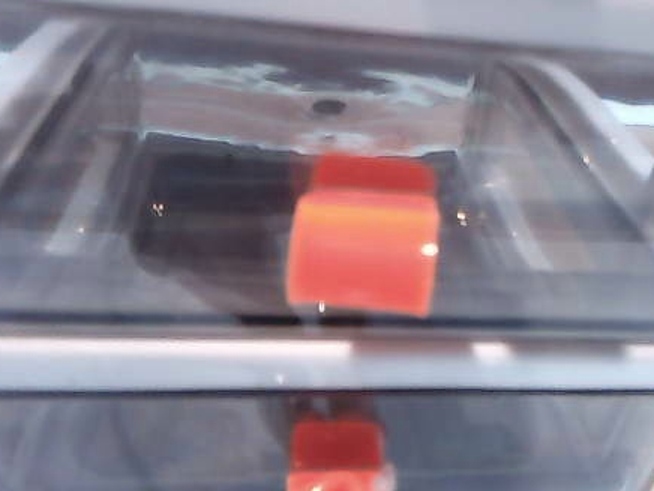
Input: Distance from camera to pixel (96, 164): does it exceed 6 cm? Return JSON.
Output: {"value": true}
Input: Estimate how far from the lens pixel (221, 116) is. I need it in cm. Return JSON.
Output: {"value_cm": 8.6}
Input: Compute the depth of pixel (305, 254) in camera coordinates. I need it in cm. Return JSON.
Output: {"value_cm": 8.3}
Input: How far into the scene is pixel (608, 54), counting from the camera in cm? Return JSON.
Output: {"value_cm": 7.9}
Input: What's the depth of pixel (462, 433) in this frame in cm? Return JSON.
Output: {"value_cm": 11.5}
